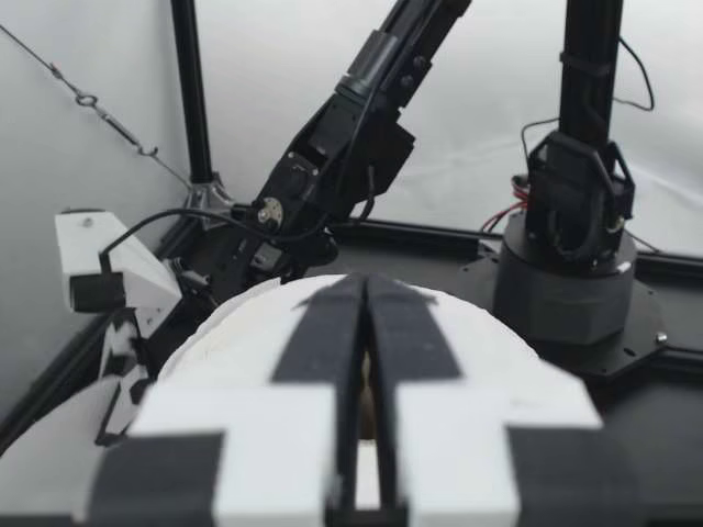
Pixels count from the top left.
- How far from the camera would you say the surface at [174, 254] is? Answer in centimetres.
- It's roughly 74.9 cm from the lens.
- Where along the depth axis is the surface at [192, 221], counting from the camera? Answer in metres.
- About 0.798 m from the camera.
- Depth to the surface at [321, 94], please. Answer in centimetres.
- Approximately 80.7 cm.
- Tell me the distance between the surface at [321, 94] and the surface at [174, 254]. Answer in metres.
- Roughly 0.246 m in a straight line.
